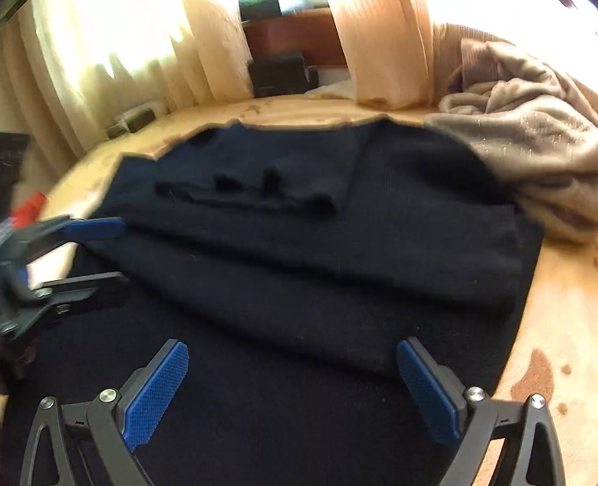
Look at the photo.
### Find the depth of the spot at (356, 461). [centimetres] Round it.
8 centimetres

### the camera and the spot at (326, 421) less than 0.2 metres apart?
Yes

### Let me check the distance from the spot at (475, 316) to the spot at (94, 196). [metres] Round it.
0.49 metres

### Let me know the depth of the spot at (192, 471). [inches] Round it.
3 inches

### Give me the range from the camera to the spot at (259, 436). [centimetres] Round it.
9 centimetres

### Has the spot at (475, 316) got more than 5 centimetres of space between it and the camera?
Yes

